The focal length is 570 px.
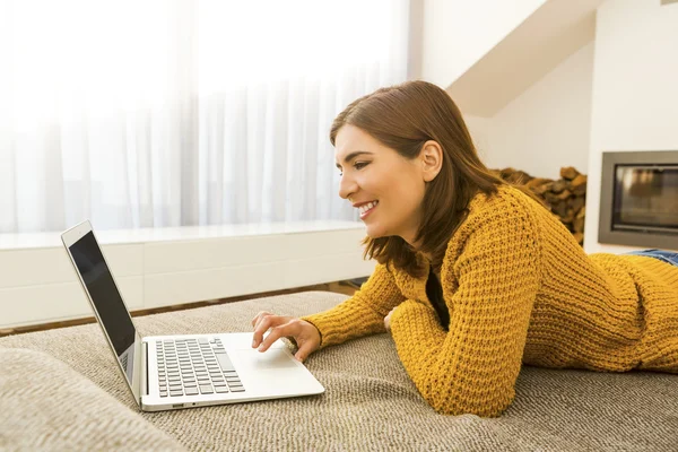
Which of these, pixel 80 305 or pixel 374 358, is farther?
pixel 80 305

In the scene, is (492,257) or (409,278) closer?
(492,257)

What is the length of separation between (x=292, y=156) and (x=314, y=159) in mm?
168

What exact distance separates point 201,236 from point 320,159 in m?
1.39

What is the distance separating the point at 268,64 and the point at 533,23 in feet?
6.29

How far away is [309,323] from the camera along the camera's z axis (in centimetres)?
115

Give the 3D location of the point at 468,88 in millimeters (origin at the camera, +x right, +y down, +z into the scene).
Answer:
(1041, -1105, 4582)

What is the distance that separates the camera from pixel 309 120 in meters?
3.85

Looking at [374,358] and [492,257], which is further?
[374,358]

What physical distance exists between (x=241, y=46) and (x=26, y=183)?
1472 millimetres

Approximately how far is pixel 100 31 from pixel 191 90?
1.85 ft

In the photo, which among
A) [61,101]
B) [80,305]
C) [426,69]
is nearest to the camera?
[80,305]

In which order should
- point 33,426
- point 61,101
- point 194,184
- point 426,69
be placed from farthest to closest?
1. point 426,69
2. point 194,184
3. point 61,101
4. point 33,426

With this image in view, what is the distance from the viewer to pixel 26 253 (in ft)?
7.32

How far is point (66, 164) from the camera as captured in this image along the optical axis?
2.87 meters

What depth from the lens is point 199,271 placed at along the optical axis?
2758 mm

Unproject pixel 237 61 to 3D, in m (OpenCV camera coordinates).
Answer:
(-0.62, -1.00, 3.47)

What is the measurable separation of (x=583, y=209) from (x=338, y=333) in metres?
3.63

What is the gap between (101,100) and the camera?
294cm

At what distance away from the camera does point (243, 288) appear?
9.62 ft

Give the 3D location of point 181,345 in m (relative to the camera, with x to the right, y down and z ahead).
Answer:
(-0.29, 0.22, 1.06)

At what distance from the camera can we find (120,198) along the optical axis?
10.00 feet

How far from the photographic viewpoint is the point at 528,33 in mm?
4121
